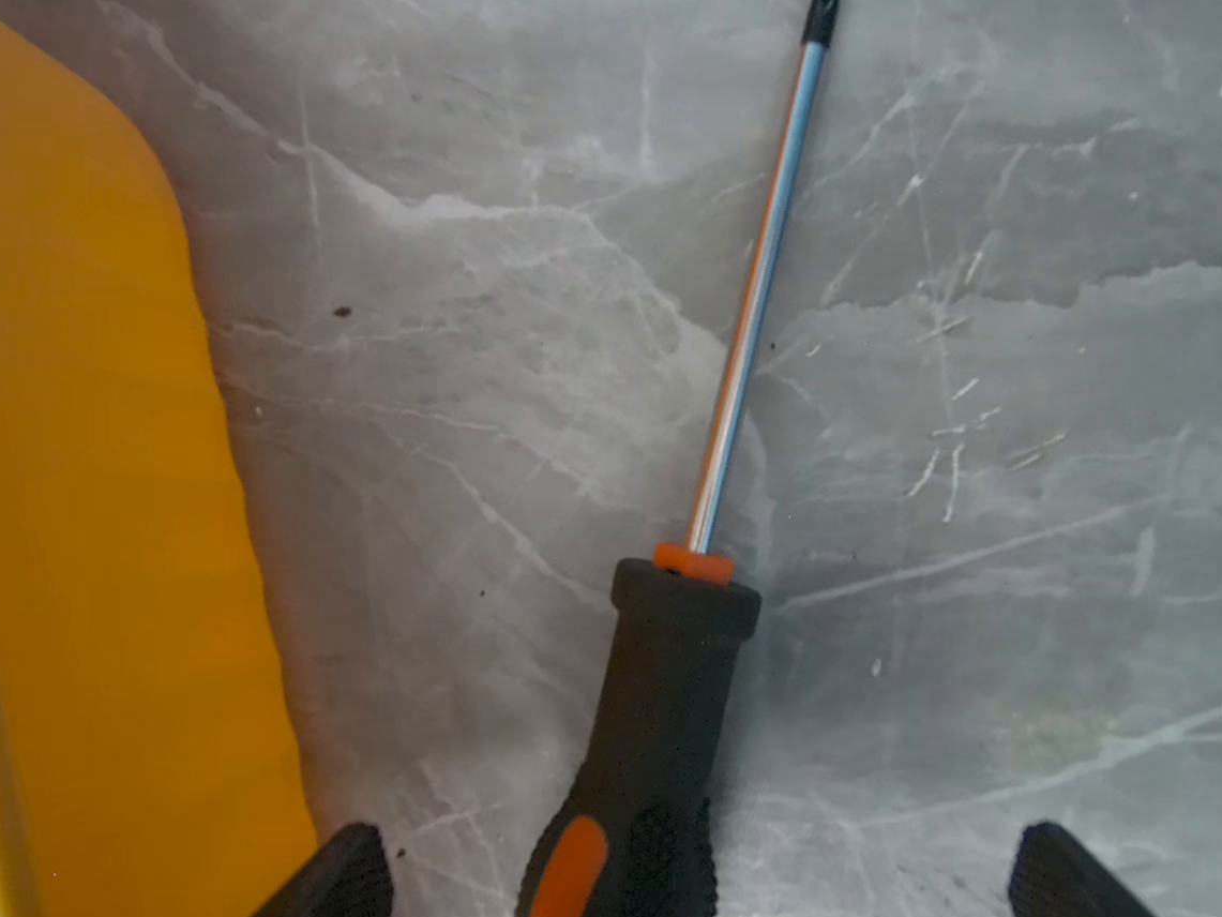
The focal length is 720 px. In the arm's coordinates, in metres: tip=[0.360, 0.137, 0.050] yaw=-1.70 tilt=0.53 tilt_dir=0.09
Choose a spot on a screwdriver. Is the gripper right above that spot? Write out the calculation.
Screwdriver: pixel (619, 883)
Where the gripper would land: (736, 764)
Offset right in the image ≈ -0.014 m
Offset up in the image ≈ -0.007 m
Image right, in the arm's axes = (cos(yaw), sin(yaw)) = (cos(-1.70), sin(-1.70)) = (-0.129, -0.992)
Image up, in the arm's axes = (-sin(yaw), cos(yaw)) = (0.992, -0.129)
Move = offset right * image right + offset up * image up = -0.014 * (-0.129, -0.992) + (-0.007) * (0.992, -0.129) = (-0.005, 0.015) m
Target = tip + move = (0.360, 0.137) + (-0.005, 0.015) = (0.355, 0.152) m
Distance to move = sqrt((-0.005)^2 + 0.015^2) = 0.016 m
Lined up (within 0.02 m)? 0.016 < 0.02, so yes
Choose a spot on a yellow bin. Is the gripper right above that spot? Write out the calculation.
Yellow bin: pixel (4, 771)
Where the gripper would land: (736, 764)
Offset right in the image ≈ -0.073 m
Offset up in the image ≈ 0.018 m
Image right, in the arm's axes = (cos(yaw), sin(yaw)) = (cos(-1.70), sin(-1.70)) = (-0.129, -0.992)
Image up, in the arm's axes = (-sin(yaw), cos(yaw)) = (0.992, -0.129)
Move = offset right * image right + offset up * image up = -0.073 * (-0.129, -0.992) + 0.018 * (0.992, -0.129) = (0.027, 0.070) m
Target = tip + move = (0.360, 0.137) + (0.027, 0.070) = (0.387, 0.207) m
Distance to move = sqrt(0.027^2 + 0.070^2) = 0.075 m
Lined up (within 0.02 m)? 0.075 >= 0.02, so no
